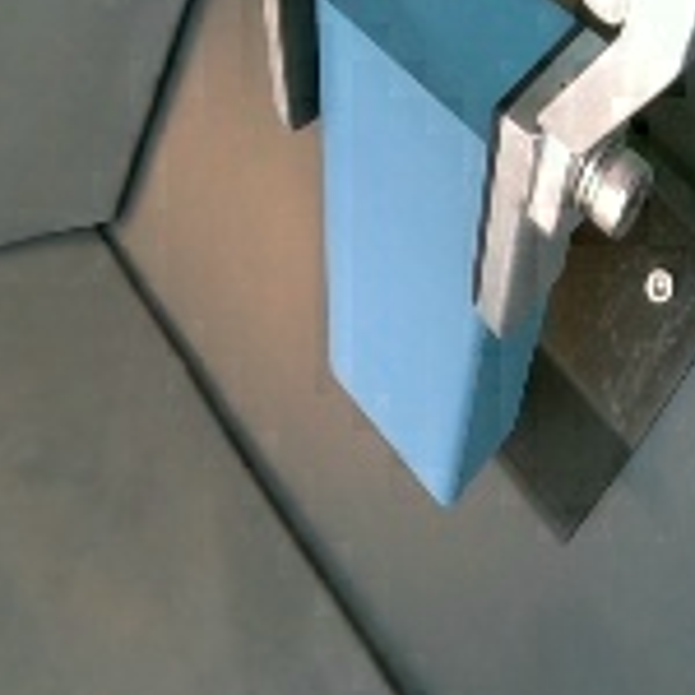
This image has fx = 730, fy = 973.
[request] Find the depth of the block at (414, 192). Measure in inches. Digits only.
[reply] 5.5
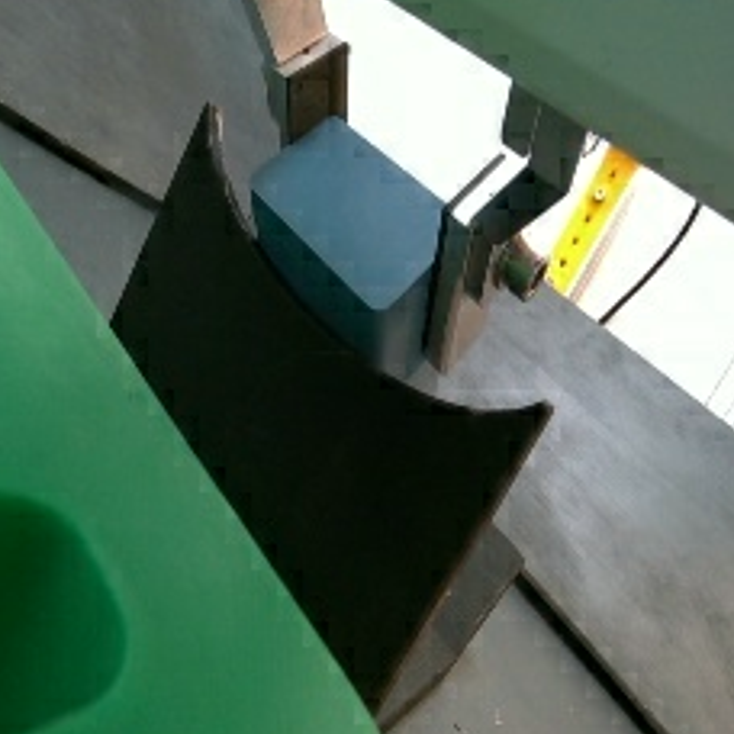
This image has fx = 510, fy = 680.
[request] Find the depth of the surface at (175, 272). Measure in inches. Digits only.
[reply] 5.8
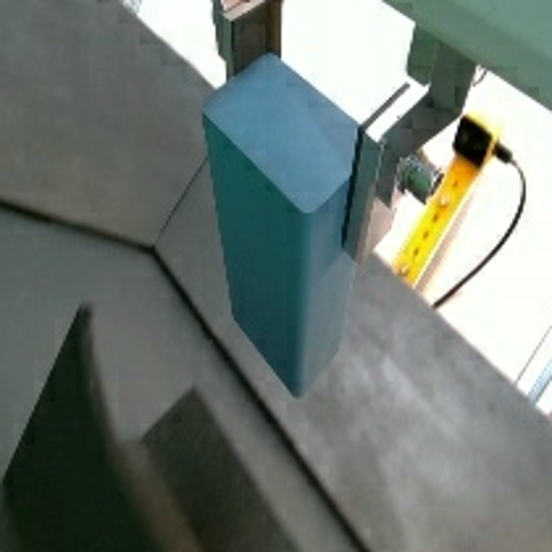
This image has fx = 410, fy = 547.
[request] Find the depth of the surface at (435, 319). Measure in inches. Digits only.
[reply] 17.3
